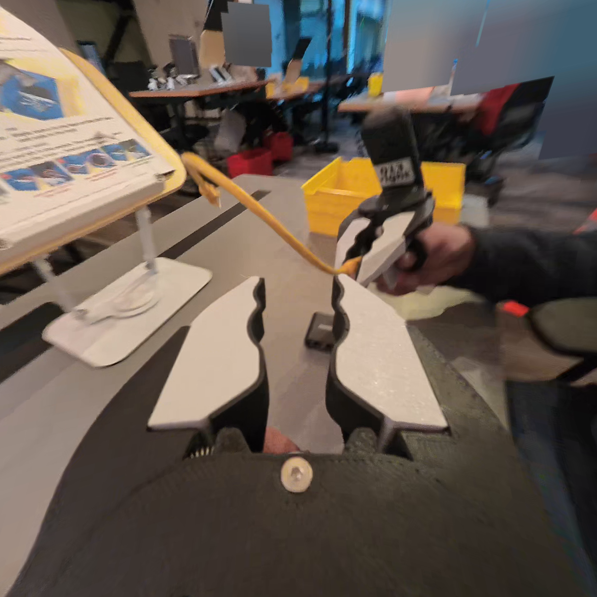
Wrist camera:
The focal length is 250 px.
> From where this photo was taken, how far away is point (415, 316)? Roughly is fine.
37 cm.
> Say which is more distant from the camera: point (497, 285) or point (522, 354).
Point (522, 354).
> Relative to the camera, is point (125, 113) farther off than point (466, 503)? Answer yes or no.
Yes.
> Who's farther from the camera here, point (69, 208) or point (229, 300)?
Point (69, 208).
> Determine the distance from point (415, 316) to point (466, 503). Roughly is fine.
36 cm.
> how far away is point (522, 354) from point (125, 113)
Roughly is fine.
150 cm.
